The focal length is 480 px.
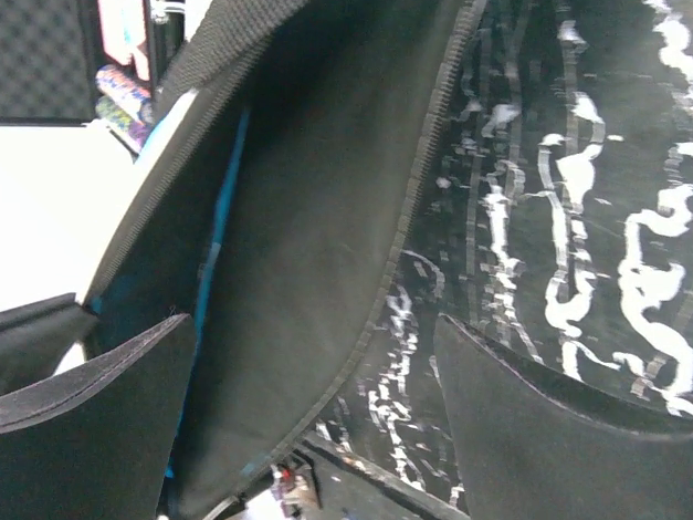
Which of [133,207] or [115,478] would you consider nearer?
[115,478]

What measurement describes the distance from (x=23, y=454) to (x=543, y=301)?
0.258m

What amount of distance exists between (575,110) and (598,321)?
0.105m

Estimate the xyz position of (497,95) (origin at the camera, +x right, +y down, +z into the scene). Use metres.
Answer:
(0.078, -0.085, 0.253)

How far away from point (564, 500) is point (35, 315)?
0.737 feet

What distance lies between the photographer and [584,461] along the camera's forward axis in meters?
0.068

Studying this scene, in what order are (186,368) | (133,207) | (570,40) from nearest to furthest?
(186,368)
(133,207)
(570,40)

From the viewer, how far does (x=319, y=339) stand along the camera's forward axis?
0.286m

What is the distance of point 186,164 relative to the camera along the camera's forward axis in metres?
0.179

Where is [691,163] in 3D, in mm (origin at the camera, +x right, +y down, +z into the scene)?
(140, -39, 201)

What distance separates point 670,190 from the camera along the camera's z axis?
209 mm

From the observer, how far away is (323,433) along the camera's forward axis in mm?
514

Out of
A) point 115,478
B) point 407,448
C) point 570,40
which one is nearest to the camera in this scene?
point 115,478

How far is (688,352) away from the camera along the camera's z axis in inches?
8.74

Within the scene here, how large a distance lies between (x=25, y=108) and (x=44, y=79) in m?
0.051

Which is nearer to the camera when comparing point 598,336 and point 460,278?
point 598,336

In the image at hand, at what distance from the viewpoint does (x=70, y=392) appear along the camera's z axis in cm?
8.2

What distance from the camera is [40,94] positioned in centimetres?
63.0

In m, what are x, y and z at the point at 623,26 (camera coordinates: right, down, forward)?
(0.115, -0.097, 0.203)

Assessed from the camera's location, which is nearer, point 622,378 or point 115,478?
point 115,478

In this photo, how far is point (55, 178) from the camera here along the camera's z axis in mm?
721

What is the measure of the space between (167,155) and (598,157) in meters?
0.190

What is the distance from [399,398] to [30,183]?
65.2 cm
